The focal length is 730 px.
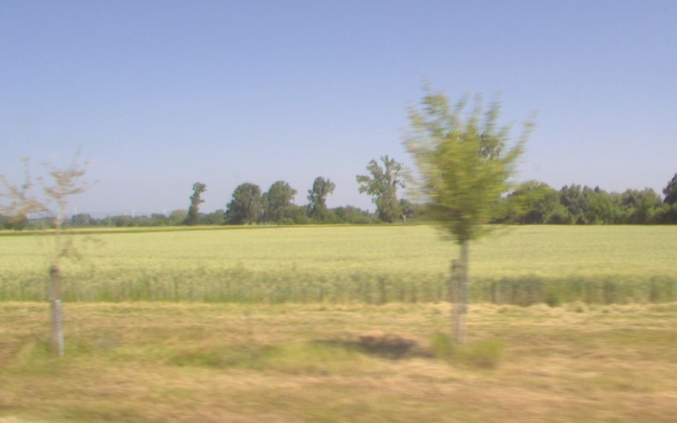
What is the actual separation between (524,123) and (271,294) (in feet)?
36.9

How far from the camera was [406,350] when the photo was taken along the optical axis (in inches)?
468

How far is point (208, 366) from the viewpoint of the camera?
37.9 ft

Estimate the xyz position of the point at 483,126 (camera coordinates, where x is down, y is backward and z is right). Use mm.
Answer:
(-1264, -11133, 2249)

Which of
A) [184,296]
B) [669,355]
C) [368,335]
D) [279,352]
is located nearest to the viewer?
[669,355]

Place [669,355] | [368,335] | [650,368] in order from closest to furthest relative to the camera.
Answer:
[650,368] → [669,355] → [368,335]

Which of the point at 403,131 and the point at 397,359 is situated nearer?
the point at 403,131

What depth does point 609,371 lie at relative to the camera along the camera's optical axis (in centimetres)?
956

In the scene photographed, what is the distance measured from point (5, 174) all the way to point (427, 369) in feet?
27.0

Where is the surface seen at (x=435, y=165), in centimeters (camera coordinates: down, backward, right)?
(-63, -1031, 138)

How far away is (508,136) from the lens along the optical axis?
380 inches

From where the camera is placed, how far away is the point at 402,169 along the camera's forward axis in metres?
11.1

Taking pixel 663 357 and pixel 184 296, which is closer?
pixel 663 357

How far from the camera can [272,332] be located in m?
14.8

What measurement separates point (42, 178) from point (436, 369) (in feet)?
27.6

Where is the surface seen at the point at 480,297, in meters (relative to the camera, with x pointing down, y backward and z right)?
(2.11, -18.41, 3.65)

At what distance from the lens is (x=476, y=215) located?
10012 mm

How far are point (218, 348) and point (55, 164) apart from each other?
13.9 feet

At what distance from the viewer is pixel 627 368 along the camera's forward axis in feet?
31.6

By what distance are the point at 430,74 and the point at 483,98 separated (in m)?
1.17

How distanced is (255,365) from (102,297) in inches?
466

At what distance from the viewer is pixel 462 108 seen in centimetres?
1047

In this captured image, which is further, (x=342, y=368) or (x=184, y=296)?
(x=184, y=296)
